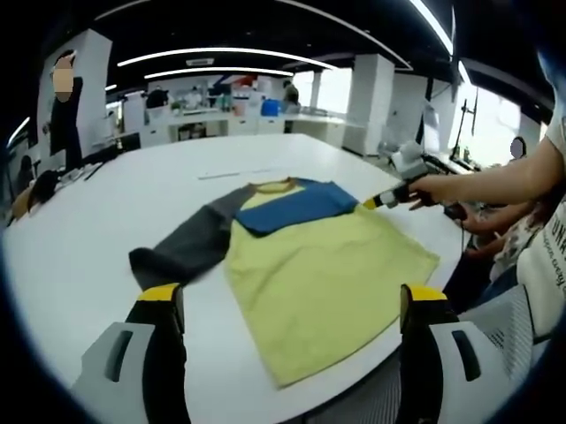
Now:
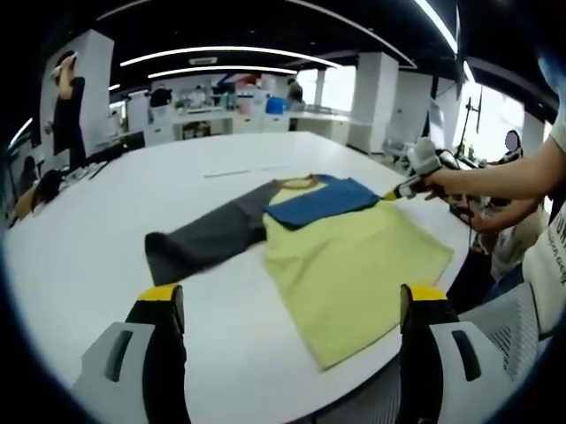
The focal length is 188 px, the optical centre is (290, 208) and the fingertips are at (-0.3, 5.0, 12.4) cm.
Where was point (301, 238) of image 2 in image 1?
[266, 246]
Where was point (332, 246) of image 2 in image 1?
[301, 255]
